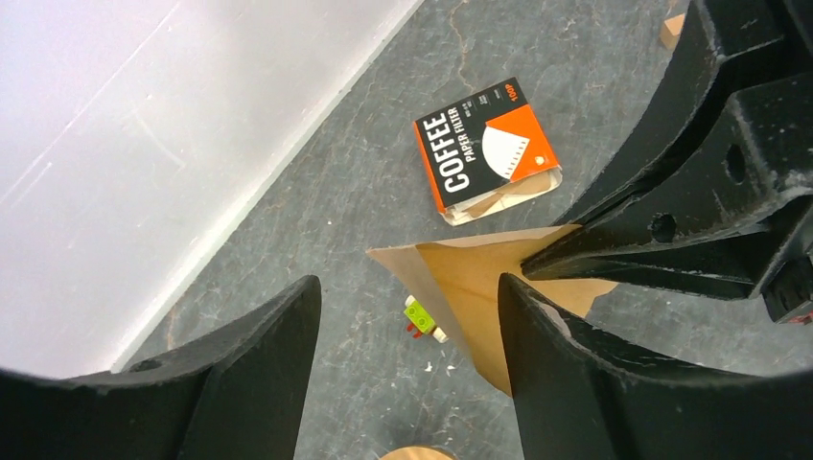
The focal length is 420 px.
true width of the orange-and-black filter box: 13.6 centimeters
